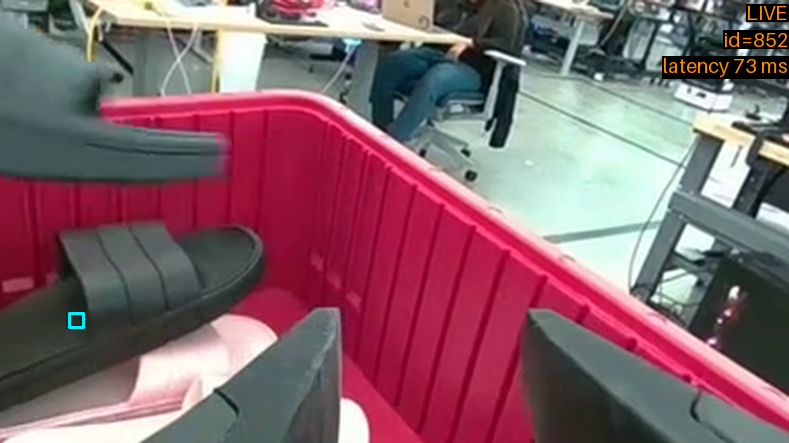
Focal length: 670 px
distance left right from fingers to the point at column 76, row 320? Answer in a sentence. That's 20.9cm to the left.
